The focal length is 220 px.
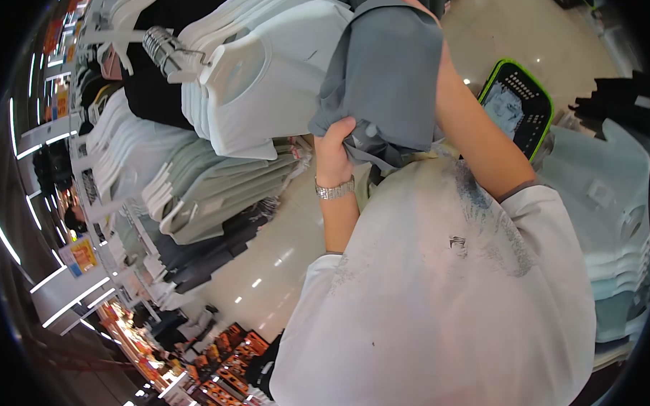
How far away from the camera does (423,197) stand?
27.9 centimetres

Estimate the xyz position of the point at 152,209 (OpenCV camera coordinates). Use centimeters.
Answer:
(-55.1, 2.1, 54.6)

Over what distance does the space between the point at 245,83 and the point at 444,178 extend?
16.46 inches

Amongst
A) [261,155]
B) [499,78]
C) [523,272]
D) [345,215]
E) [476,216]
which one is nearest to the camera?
[523,272]

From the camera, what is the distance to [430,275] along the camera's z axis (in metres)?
0.189

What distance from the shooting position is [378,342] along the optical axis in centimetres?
17.2

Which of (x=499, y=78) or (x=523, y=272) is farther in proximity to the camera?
(x=499, y=78)

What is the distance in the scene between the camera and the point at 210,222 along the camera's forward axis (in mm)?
842

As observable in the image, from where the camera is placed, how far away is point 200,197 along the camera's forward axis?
642 mm

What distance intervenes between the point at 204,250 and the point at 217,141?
675mm

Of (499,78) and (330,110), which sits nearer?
(330,110)

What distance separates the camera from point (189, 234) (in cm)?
75.4

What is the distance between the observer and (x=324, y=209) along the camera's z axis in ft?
1.202

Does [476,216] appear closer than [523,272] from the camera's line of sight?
No

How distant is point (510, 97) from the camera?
74.9 centimetres

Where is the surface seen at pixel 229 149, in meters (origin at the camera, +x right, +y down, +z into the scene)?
(-0.235, -0.130, 0.495)

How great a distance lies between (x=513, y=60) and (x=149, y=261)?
6.553ft

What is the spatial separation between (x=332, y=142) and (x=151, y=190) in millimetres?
645

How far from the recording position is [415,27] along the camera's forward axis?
12.5 centimetres

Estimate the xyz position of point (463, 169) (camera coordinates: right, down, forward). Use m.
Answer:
(0.217, -0.052, 0.293)

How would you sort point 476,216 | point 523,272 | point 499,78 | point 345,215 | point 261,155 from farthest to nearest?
point 499,78, point 261,155, point 345,215, point 476,216, point 523,272

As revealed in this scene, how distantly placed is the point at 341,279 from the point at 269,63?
0.422 meters

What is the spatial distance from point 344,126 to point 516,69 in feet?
3.448
